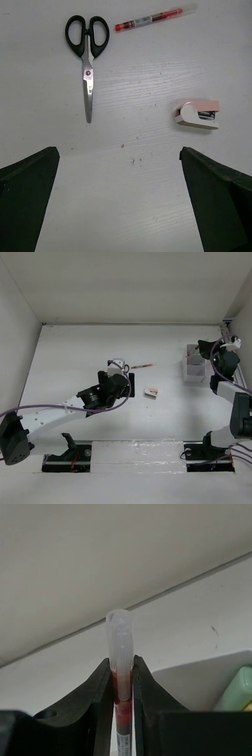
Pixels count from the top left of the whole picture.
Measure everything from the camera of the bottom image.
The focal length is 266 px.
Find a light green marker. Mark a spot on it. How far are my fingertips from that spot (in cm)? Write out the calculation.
Where the fingertips would meet: at (124, 663), depth ≈ 14.9 cm
Light green marker: at (242, 688), depth ≈ 18.9 cm
Forward = object depth − fingertip depth = 18.9 − 14.9 = 4.0 cm
Right of the fingertips ≈ 8.3 cm
Down from the fingertips ≈ 2.3 cm
Total distance = √(forward² + right² + down²) = √(4.0² + 8.3² + 2.3²) = 9.5 cm
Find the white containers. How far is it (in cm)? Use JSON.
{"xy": [205, 674], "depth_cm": 21.5}
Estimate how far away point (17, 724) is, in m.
0.034
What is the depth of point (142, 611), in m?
0.529
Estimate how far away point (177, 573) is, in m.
0.507
